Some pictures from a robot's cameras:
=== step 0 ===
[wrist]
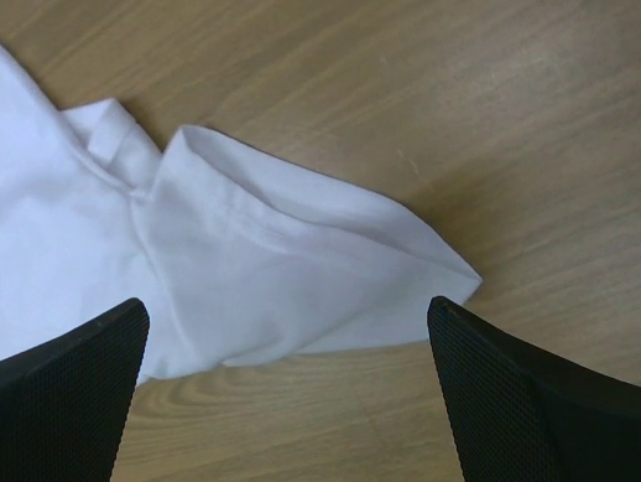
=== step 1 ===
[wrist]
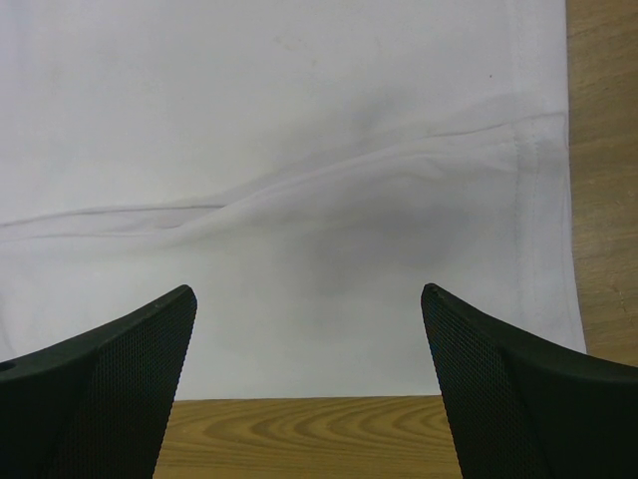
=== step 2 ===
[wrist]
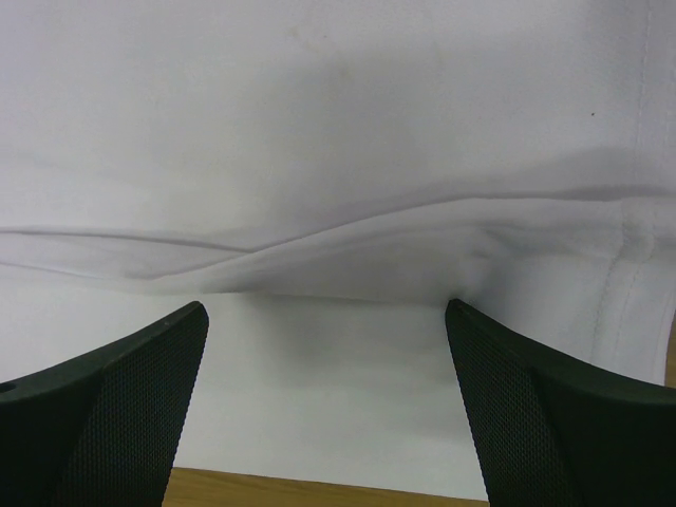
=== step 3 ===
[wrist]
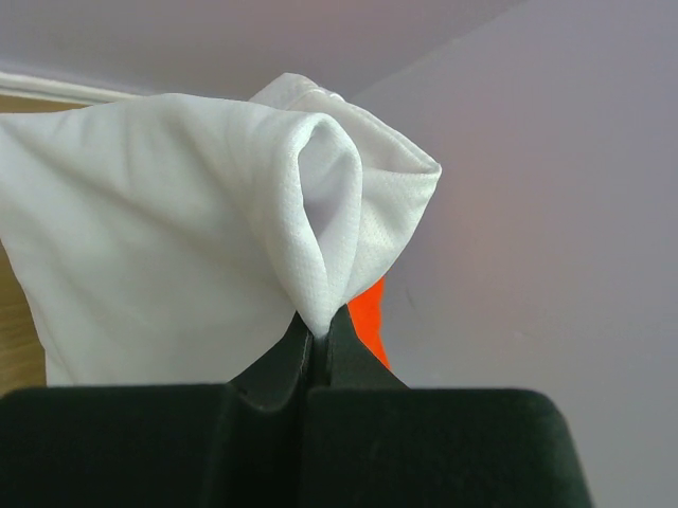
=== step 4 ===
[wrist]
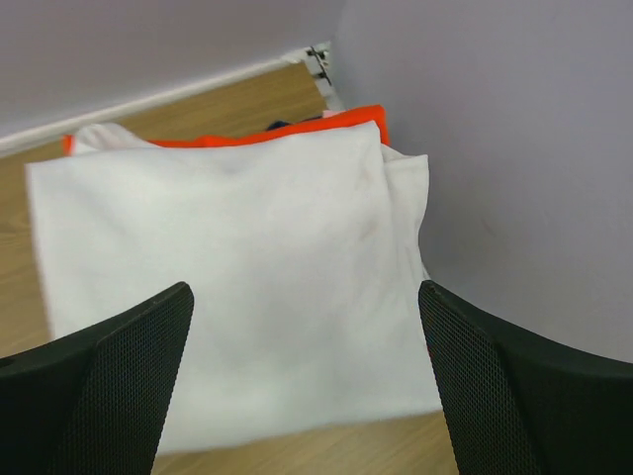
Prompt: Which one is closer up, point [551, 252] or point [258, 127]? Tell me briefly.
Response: Point [551, 252] is closest.

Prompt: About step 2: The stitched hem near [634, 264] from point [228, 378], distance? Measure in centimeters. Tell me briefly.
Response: It comes to 16.4 cm.

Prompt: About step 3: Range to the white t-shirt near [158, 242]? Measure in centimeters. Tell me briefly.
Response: Close to 15.2 cm.

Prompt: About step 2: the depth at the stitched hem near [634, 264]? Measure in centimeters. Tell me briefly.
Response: Approximately 13.2 cm.

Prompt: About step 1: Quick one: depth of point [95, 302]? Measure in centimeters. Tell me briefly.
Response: I'd estimate 24.6 cm.

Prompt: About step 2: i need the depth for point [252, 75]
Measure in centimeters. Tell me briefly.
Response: 13.7 cm, roughly.

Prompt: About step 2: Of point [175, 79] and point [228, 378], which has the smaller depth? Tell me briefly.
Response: Point [175, 79] is closest.

